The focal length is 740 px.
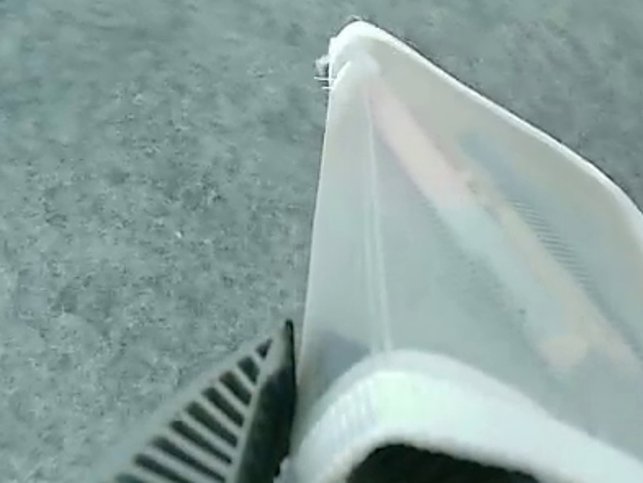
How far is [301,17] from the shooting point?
0.895 feet

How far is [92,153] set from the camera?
26.2 centimetres

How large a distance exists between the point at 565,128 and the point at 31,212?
194 mm

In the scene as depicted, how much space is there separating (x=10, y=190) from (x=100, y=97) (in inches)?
1.71

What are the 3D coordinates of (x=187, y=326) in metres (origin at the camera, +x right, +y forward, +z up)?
(-0.046, 0.260, -0.030)

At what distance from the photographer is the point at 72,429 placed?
253 mm

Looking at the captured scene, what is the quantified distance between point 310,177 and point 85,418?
11.2cm

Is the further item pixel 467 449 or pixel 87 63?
pixel 87 63

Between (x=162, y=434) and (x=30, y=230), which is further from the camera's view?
(x=30, y=230)

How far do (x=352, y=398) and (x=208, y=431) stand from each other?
21 mm

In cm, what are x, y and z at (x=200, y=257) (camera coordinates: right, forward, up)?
(-4.2, 26.3, -0.6)

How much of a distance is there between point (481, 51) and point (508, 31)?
0.01 metres

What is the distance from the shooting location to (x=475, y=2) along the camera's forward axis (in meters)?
0.28

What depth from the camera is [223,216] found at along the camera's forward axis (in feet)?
0.87

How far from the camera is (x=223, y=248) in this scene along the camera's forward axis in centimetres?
26.3

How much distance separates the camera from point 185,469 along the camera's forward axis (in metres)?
0.10

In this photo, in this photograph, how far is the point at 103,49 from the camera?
0.27 meters

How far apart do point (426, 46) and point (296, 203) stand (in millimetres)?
76

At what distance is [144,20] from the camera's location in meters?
0.27

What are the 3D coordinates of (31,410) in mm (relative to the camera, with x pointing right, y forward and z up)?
(-96, 253, -56)

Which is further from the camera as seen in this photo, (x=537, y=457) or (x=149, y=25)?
(x=149, y=25)
